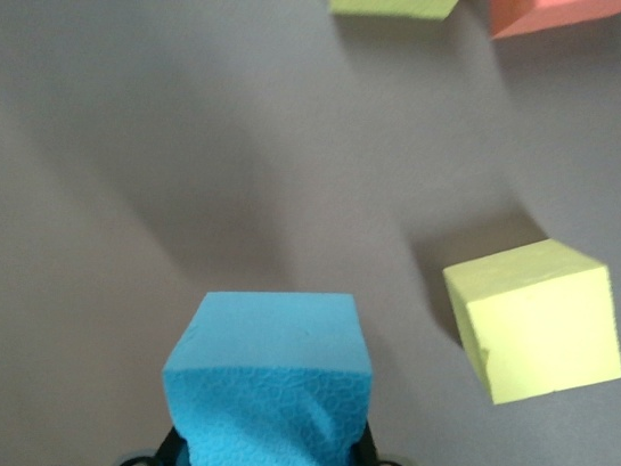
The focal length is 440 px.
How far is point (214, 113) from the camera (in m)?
0.251
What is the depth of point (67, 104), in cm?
25.7
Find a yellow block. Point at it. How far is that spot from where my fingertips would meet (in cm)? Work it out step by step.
Where the fingertips would meet: at (274, 445), depth ≈ 16.4 cm
Yellow block: at (532, 304), depth ≈ 20.7 cm
Forward = object depth − fingertip depth = 20.7 − 16.4 = 4.3 cm
Right of the fingertips ≈ 11.9 cm
Down from the fingertips ≈ -5.0 cm
Straight-line distance = √(forward² + right² + down²) = √(4.3² + 11.9² + (-5.0)²) = 13.6 cm
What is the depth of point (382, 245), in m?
0.265
